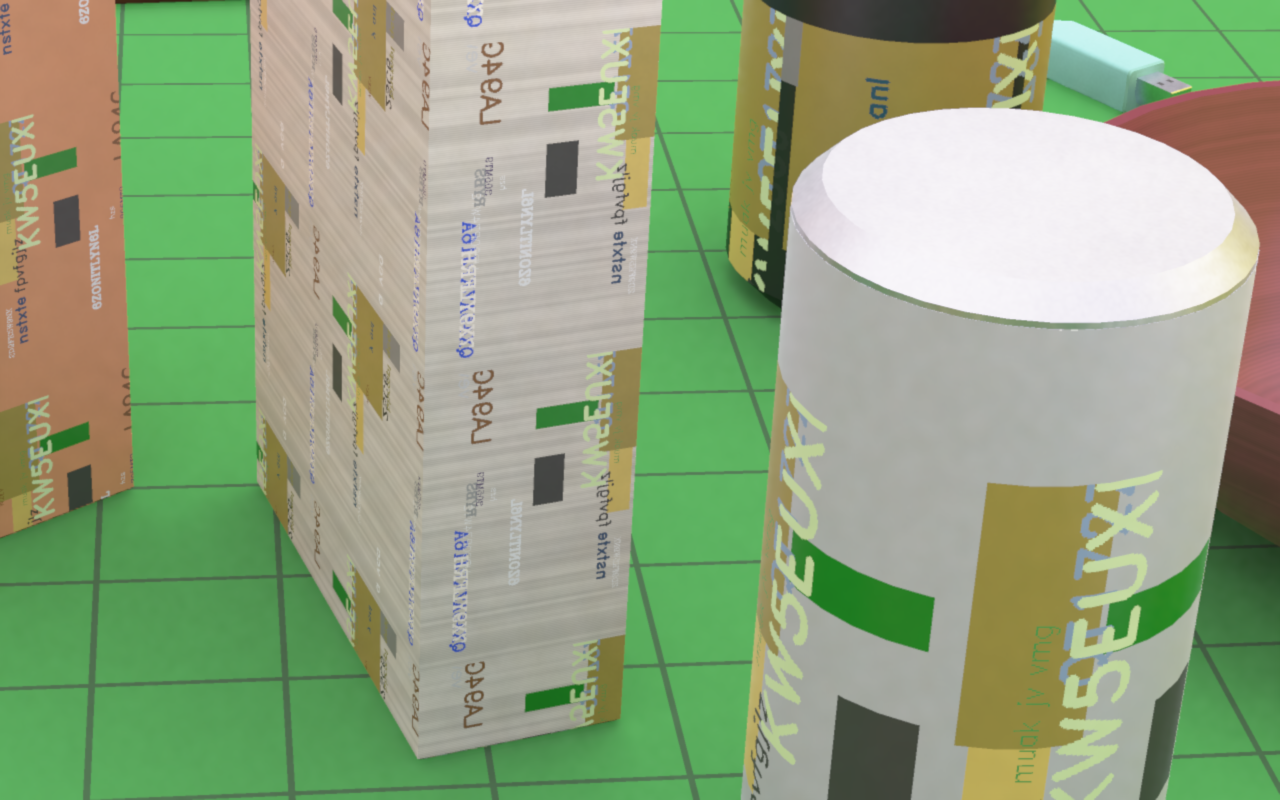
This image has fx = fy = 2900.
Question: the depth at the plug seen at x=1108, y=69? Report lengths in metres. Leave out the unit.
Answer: 0.749

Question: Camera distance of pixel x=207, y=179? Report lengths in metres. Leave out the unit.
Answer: 0.686

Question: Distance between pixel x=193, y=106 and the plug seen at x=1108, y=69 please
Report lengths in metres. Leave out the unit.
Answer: 0.234

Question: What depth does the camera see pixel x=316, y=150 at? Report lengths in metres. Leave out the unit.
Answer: 0.490

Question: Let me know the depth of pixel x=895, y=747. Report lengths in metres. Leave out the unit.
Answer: 0.419

